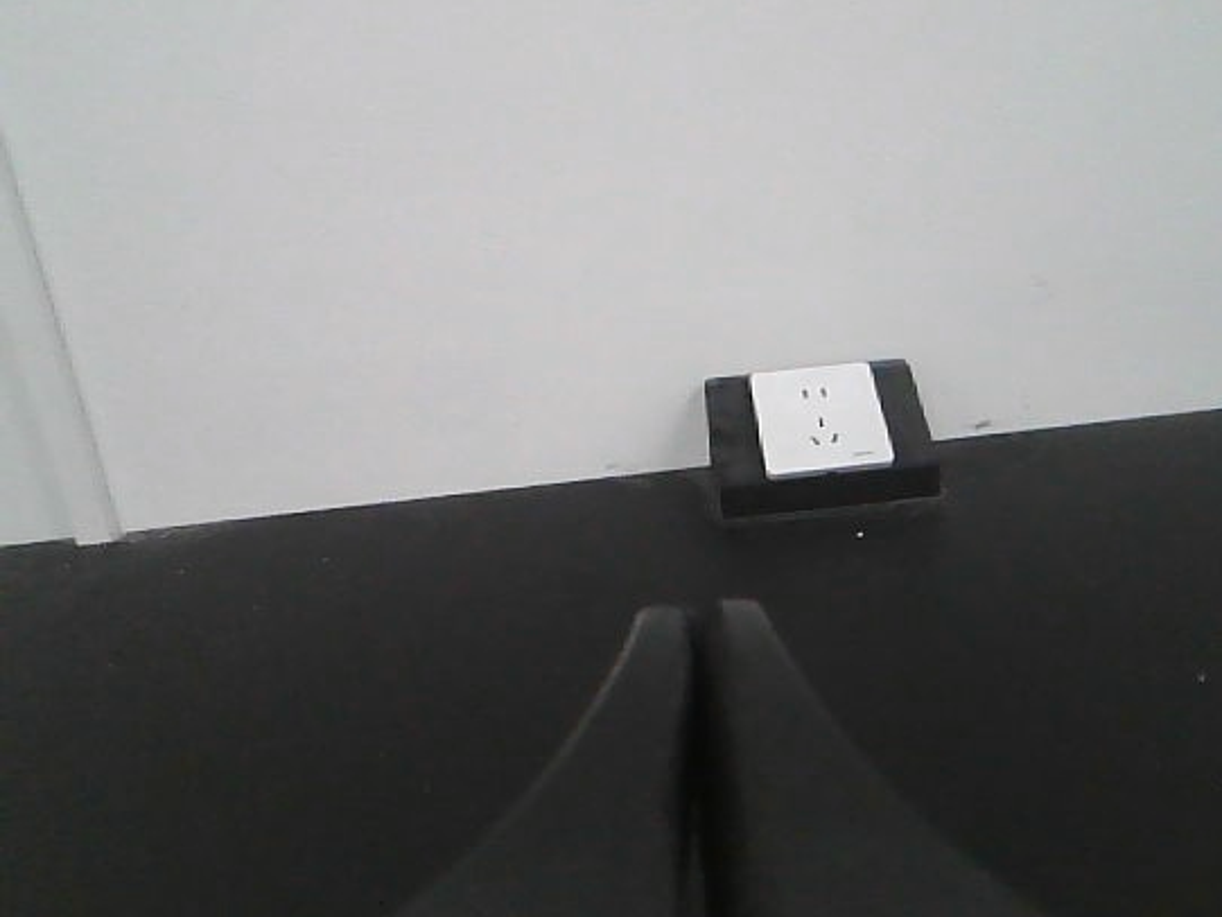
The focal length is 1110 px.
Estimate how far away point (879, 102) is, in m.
0.737
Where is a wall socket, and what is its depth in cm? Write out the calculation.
Location: (821, 414)
Opposite edges: (758, 427), (881, 413)
Span in the image = sqrt((881 - 758)**2 + (427 - 413)**2) = 124 px
Real span ~ 8.6 cm
Distance = focal length * real span / span in the image = 1110 * 8.6 / 124 = 77.0 cm
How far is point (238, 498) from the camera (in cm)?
79.4
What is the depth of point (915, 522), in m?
0.712
